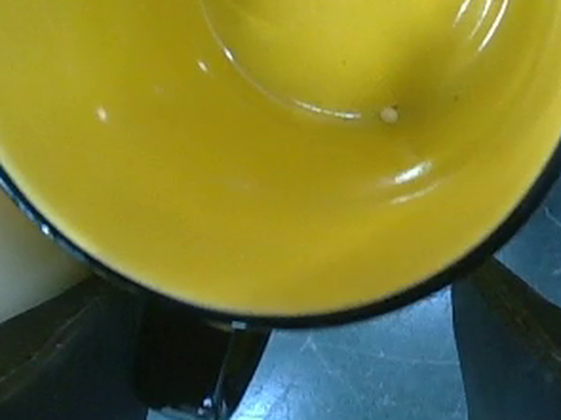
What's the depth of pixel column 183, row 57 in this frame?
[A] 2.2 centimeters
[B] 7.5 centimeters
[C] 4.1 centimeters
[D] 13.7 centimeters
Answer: [D] 13.7 centimeters
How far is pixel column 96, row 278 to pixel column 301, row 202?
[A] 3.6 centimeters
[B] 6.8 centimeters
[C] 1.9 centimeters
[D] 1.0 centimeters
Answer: [A] 3.6 centimeters
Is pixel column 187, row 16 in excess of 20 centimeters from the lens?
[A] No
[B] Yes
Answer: [A] No
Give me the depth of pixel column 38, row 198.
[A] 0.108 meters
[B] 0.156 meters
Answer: [A] 0.108 meters
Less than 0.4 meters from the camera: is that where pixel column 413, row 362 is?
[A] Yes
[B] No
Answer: [A] Yes
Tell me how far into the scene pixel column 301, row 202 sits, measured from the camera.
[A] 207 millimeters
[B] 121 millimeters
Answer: [B] 121 millimeters
